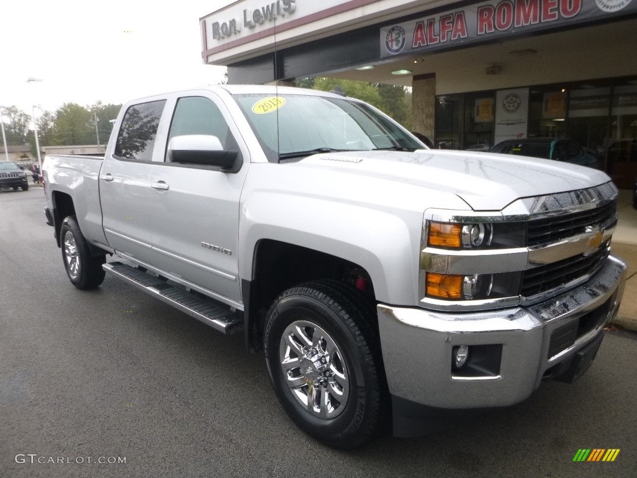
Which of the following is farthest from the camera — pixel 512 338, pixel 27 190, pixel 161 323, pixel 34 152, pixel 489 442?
pixel 34 152

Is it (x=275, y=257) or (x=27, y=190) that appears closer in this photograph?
(x=275, y=257)

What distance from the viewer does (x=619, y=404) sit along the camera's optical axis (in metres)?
3.23

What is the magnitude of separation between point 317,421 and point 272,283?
90cm

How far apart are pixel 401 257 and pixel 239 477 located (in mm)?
1430

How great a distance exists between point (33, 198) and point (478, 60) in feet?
57.1

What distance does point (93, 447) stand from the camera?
2910 millimetres

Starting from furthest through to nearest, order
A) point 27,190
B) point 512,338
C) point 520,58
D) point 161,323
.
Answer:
1. point 27,190
2. point 520,58
3. point 161,323
4. point 512,338

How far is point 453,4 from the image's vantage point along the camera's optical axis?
9094 mm

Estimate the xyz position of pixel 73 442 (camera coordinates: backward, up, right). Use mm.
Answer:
(-2965, -1177, -1422)

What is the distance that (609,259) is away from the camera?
125 inches

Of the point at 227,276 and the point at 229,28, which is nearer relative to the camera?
the point at 227,276

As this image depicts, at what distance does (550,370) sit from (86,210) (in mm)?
4618

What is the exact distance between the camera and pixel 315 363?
2775 mm

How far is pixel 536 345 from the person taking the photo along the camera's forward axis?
220 centimetres

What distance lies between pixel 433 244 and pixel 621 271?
157cm

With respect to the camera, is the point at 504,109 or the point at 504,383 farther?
the point at 504,109

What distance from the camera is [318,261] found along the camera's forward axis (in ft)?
10.3

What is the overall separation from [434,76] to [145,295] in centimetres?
1208

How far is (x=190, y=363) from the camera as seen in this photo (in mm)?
3984

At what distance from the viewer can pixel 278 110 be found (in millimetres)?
3578

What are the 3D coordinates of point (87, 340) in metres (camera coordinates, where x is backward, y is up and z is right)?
(-4.50, -0.89, -2.03)

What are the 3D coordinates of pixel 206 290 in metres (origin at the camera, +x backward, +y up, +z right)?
(-3.69, -0.37, -0.81)
